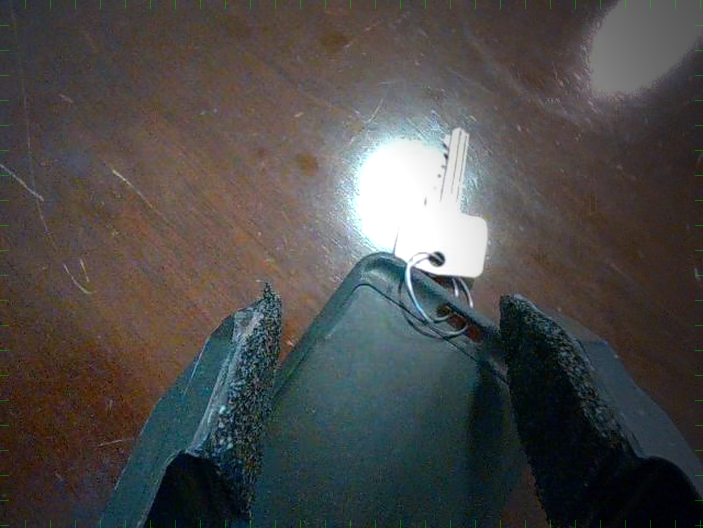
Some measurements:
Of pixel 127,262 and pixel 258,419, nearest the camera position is pixel 258,419.
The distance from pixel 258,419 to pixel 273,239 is 5.7 centimetres.
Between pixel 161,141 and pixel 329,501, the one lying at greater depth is pixel 161,141.
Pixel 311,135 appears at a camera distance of 13.8 centimetres.
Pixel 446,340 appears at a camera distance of 11.1 centimetres.
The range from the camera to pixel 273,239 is 12.5 centimetres.
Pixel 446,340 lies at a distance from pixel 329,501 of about 4.6 centimetres.
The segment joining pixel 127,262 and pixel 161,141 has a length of 4.0 centimetres.
